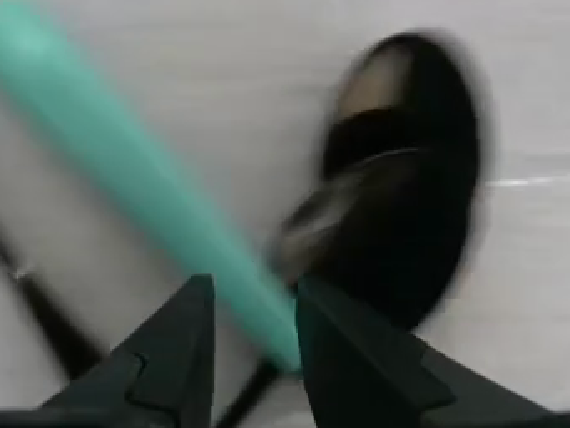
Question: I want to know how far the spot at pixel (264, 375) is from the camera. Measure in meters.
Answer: 0.131 meters

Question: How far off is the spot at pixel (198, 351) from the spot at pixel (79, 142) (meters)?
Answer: 0.067 meters

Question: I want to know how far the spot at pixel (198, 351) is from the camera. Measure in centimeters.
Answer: 7.4 centimeters

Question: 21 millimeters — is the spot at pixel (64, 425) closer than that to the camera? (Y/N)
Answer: N

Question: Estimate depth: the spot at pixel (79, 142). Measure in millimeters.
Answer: 119 millimeters

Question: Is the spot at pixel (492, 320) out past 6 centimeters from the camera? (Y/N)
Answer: Y

